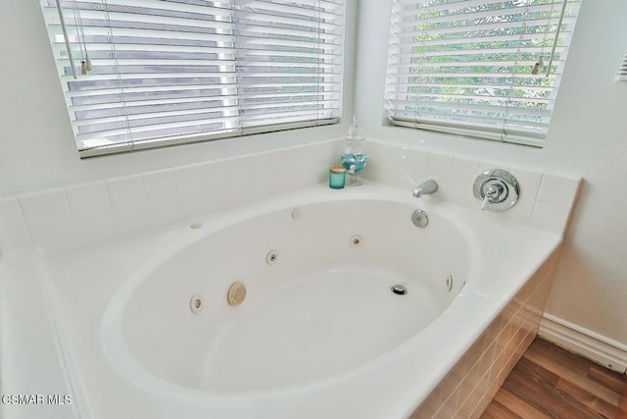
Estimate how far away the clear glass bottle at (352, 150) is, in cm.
175.6
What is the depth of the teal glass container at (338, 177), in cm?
169.5
